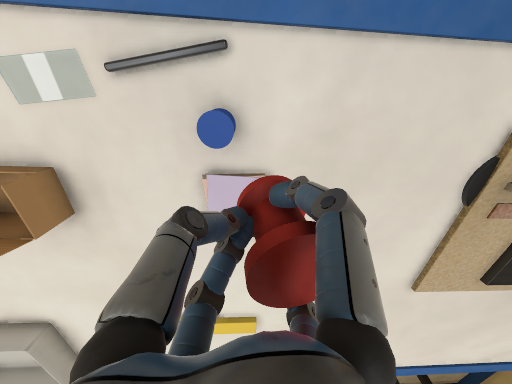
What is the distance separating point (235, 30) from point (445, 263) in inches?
27.64

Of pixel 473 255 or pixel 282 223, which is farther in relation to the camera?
pixel 473 255

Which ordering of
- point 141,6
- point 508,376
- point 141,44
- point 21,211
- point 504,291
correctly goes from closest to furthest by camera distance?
point 141,6 < point 141,44 < point 21,211 < point 504,291 < point 508,376

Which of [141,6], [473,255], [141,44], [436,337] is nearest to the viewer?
[141,6]

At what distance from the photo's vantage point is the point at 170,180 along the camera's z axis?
1.165 ft

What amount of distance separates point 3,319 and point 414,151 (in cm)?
112.5

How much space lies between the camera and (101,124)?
30.4 centimetres

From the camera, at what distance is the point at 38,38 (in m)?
0.252

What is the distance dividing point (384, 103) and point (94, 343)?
16.22 inches

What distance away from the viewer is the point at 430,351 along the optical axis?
0.744 metres

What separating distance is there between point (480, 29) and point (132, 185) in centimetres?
61.1

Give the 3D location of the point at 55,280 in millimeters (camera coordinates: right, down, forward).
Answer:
(-504, 223, 462)

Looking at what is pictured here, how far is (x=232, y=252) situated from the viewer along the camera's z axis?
10.7cm

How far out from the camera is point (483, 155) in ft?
1.191

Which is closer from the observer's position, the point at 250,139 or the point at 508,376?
the point at 250,139

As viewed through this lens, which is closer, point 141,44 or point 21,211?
point 141,44

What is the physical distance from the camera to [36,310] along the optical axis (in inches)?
20.10

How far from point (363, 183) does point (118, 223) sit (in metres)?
0.524

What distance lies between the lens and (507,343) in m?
0.745

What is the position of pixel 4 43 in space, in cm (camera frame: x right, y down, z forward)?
(-34.6, -20.4, 25.2)

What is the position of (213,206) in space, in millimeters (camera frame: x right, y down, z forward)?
(-85, 29, 369)

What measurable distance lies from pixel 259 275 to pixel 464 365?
137.9 cm

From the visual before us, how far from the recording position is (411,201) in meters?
0.405
